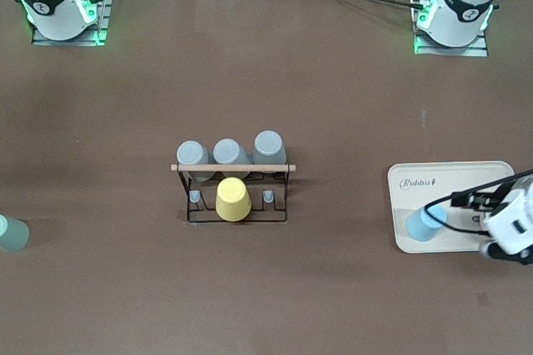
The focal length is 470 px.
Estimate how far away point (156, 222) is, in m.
1.11
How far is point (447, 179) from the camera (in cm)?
113.6
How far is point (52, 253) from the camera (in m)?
1.08
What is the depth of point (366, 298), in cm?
104.9
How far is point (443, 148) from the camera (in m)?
1.16
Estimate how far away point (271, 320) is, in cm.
103.3
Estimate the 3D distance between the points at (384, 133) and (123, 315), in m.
0.76
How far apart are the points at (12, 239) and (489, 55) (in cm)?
127.6
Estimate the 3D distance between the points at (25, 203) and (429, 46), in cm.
111.4
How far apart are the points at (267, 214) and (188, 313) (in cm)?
28.9
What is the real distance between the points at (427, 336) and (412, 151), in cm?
44.3
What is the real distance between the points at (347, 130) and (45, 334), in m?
0.85
